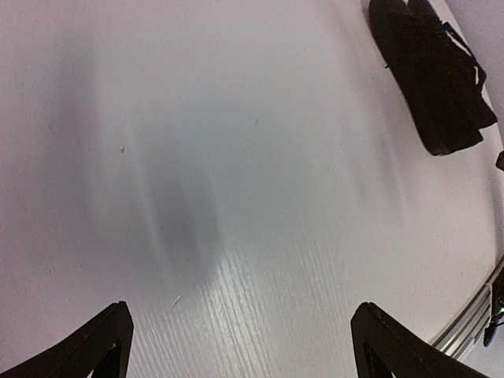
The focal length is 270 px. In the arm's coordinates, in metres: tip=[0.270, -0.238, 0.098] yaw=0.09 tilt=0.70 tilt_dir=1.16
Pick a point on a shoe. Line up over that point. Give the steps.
Shoe: at (426, 61)
Spot straight below the gripper: (194, 274)
Error right in the image ≈ 0.295 m
Error up in the image ≈ 0.250 m
Image right, in the arm's axes = (cos(yaw), sin(yaw)) = (cos(0.09), sin(0.09)) = (0.996, 0.090)
Image up, in the arm's axes = (-sin(yaw), cos(yaw)) = (-0.090, 0.996)
Move = error right · image right + error up · image up = 0.295 · (0.996, 0.090) + 0.250 · (-0.090, 0.996) = (0.271, 0.276) m
Goal = tip + move = (0.270, -0.238) + (0.271, 0.276) = (0.541, 0.038) m
Length of the move = √(0.271² + 0.276²) = 0.387 m
Lined up already (within 0.02 m)? 0.387 ≥ 0.02, so no
